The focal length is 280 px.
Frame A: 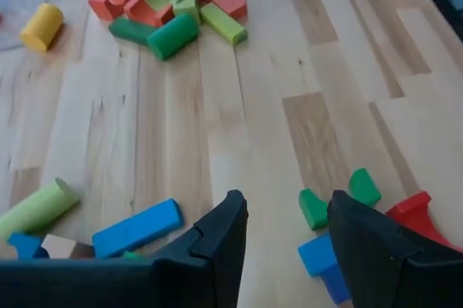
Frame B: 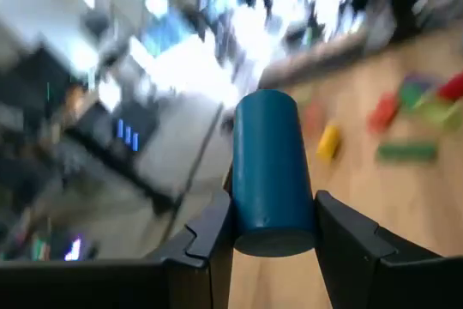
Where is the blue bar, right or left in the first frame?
Left.
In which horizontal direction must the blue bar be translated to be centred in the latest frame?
Right.
